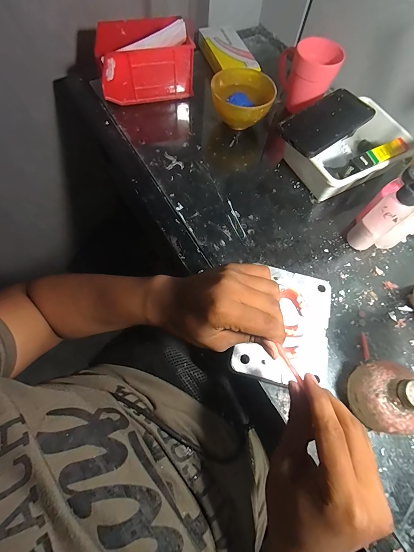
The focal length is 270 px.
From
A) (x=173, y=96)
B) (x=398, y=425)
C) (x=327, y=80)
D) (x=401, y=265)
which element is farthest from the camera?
(x=173, y=96)

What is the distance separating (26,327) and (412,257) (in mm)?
558

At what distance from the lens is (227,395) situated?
0.381m

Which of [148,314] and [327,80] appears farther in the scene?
[327,80]

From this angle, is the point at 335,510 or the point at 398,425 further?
the point at 398,425

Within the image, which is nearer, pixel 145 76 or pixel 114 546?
pixel 114 546

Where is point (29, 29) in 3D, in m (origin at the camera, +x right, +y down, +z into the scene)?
(-0.314, -0.437, 0.479)

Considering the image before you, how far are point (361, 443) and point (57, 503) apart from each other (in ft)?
0.742

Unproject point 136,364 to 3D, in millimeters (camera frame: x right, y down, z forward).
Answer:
(-97, 121, 368)

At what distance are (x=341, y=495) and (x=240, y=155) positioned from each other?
0.476 meters

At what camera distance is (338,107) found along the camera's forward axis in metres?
0.440

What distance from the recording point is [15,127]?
61.5 centimetres

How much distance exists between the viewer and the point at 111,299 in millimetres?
328

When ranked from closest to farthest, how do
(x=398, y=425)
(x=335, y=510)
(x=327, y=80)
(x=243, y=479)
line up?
(x=335, y=510), (x=398, y=425), (x=243, y=479), (x=327, y=80)

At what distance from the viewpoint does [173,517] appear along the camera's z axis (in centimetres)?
23.9

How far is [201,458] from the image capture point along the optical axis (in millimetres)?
299

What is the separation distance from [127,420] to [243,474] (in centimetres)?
15.7

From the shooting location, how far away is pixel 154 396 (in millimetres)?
340

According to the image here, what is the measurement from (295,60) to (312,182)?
0.212m

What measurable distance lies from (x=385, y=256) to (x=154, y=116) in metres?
0.478

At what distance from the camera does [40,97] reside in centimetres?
58.8

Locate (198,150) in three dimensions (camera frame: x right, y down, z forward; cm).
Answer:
(-1.6, -22.1, 47.5)

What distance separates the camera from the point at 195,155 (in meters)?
0.468
